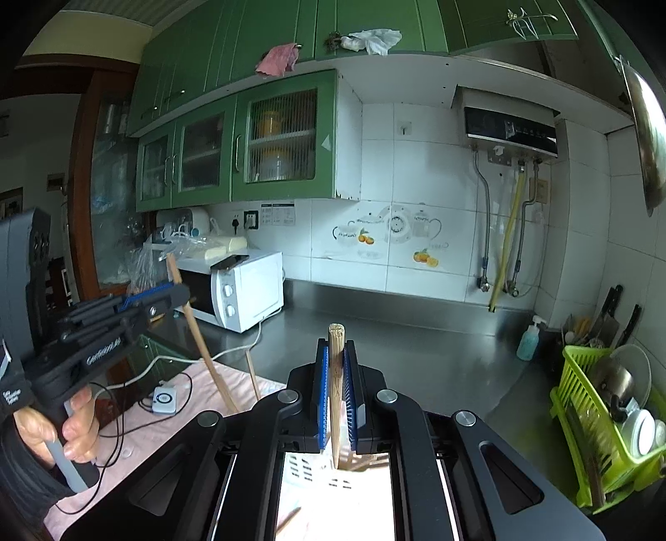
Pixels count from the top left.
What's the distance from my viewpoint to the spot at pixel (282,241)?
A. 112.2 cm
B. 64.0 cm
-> A
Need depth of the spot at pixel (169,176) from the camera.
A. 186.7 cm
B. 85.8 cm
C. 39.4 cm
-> B
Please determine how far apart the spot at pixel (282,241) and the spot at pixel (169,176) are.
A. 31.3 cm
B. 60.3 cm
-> B
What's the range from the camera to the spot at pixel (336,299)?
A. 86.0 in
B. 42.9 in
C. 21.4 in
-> B
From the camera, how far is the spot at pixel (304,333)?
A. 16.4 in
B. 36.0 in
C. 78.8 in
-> B
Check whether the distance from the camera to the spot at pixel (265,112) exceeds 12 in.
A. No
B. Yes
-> B
